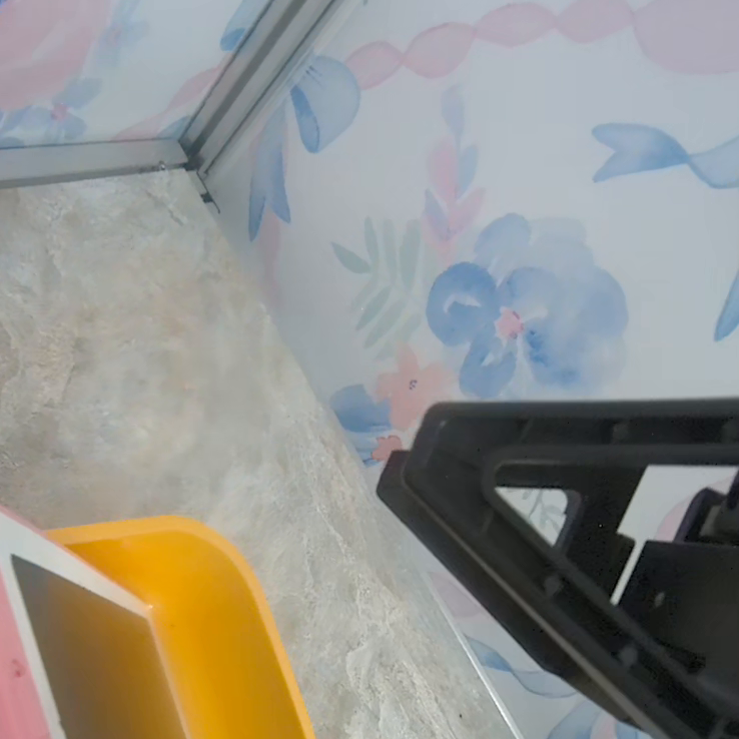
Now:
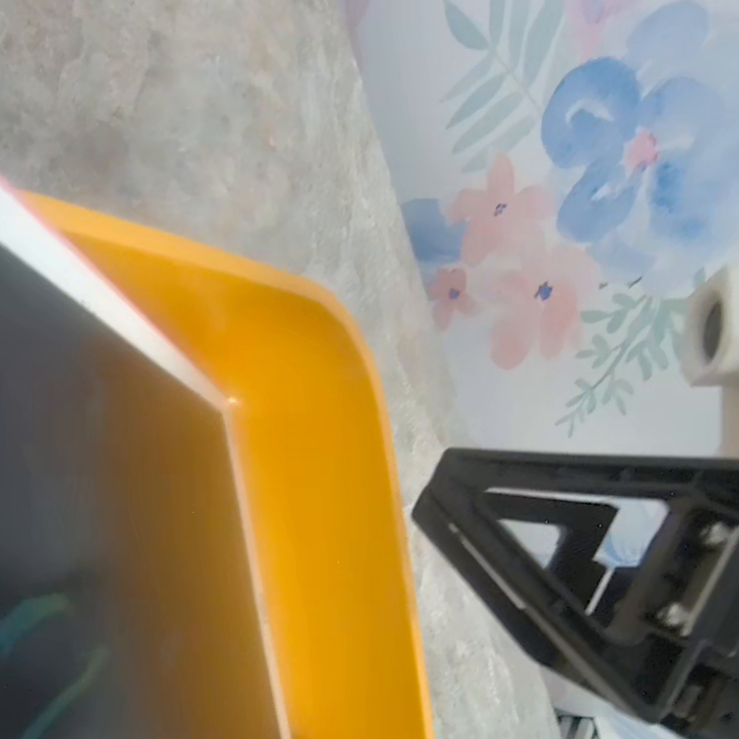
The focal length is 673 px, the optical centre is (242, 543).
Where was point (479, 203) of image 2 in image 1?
[395, 382]
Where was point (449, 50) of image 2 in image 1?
[343, 276]
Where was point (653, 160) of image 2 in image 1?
[521, 330]
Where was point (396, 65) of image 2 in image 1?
[306, 292]
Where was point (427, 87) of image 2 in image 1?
[333, 304]
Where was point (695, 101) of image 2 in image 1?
[539, 282]
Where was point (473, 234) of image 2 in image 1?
[397, 406]
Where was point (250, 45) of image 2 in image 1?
[162, 322]
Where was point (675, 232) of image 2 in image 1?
[555, 381]
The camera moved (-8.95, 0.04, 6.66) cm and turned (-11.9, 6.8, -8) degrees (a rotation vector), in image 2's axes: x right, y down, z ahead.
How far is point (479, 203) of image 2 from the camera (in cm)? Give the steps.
In image 1: (395, 382)
Lens distortion: small, but non-square pixels can throw off triangulation
Depth by eye ≈ 52.3 cm
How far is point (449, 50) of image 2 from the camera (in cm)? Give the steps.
In image 1: (343, 276)
Lens distortion: small, but non-square pixels can throw off triangulation
Depth by eye ≈ 48.7 cm
